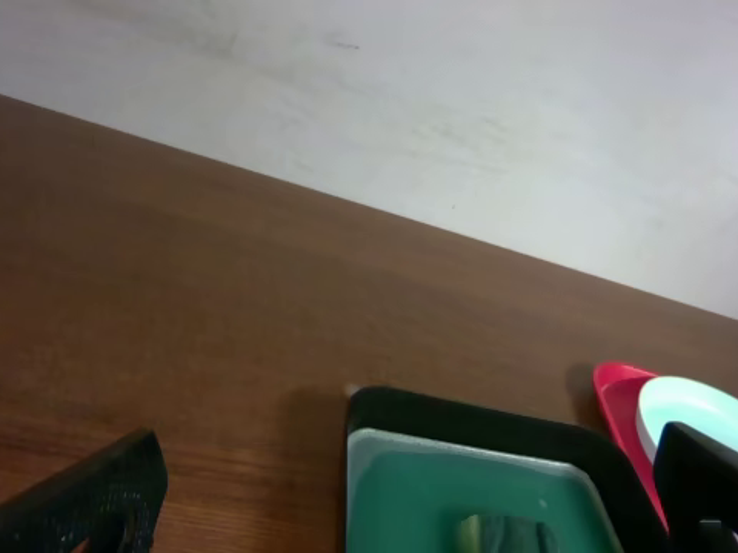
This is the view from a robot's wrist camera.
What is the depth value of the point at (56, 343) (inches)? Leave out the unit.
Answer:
12.3
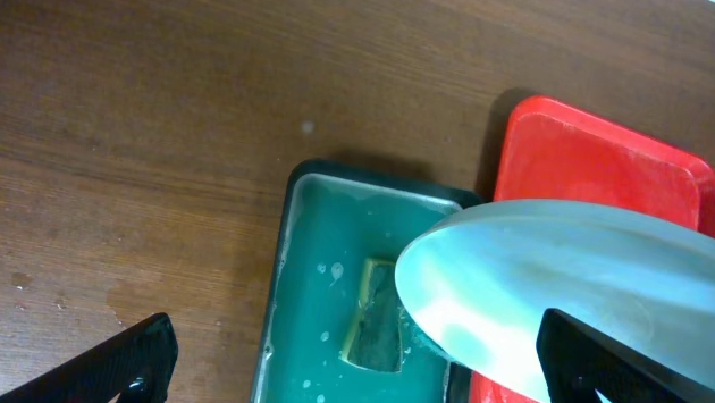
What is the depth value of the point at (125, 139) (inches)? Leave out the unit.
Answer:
12.6
